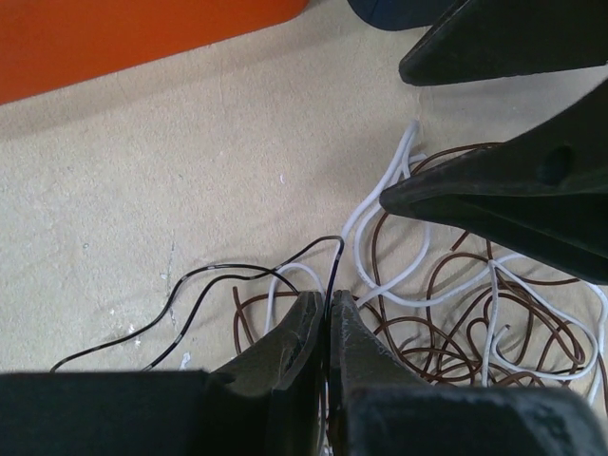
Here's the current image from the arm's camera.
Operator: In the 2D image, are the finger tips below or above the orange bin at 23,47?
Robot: Below
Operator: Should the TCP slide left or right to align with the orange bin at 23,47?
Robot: Left
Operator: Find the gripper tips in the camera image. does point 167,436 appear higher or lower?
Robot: Lower
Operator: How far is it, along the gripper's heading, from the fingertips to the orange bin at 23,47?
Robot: Approx. 2.1 inches
